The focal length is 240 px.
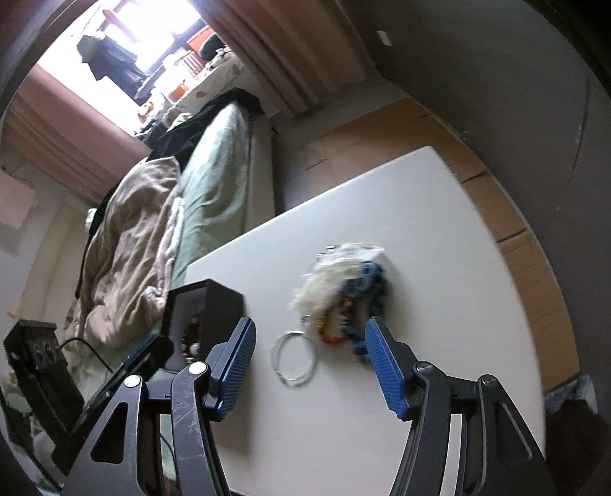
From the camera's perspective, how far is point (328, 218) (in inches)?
10.65

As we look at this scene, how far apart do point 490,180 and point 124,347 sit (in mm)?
1187

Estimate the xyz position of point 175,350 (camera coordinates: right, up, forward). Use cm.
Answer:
(-18.5, -12.2, 27.1)

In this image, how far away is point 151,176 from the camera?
1.871ft

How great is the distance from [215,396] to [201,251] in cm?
45.7

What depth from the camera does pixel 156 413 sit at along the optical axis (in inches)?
2.37

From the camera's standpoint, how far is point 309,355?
0.213 m

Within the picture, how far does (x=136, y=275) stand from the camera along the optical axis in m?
0.433

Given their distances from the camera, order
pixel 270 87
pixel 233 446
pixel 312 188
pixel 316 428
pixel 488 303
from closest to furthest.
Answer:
pixel 488 303 < pixel 316 428 < pixel 233 446 < pixel 312 188 < pixel 270 87

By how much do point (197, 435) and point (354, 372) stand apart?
16.2 cm

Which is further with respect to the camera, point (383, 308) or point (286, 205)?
point (286, 205)

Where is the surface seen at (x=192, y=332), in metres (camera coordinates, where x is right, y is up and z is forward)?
(-0.160, -0.096, 0.287)

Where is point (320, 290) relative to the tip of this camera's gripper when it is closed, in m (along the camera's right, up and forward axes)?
(0.009, 0.012, 0.070)

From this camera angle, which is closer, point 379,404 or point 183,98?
point 379,404

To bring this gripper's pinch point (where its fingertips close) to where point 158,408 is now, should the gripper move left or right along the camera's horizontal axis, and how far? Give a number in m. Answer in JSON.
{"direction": "left", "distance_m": 0.056}

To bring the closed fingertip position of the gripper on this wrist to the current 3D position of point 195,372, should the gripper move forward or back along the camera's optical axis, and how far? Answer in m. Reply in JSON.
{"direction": "back", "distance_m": 0.058}

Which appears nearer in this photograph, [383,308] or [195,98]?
[383,308]

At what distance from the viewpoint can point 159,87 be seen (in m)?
1.119

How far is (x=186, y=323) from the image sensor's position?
30.0 cm

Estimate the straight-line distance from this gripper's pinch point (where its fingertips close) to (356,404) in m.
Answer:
0.100

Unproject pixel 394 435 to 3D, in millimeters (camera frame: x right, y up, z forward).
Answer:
(68, -138, 141)

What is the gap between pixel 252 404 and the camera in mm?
217

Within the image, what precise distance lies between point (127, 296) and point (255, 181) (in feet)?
1.986

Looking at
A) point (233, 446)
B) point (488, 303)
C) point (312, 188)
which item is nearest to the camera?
point (488, 303)

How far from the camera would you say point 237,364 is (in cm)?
8.5

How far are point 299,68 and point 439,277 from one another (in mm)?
1472
